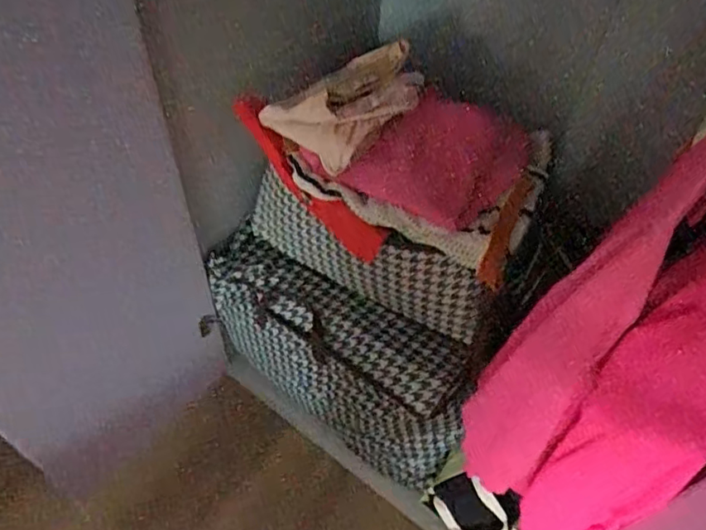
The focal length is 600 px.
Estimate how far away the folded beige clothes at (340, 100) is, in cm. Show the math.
Endpoints: (261, 125), (409, 45)
True size ≈ 22.0 cm
Size in the image = √((409 − 261)² + (125 − 45)²) = 168 px
Depth = focal length × true size / size in the image = 600 × 22.0 / 168 = 78.6 cm
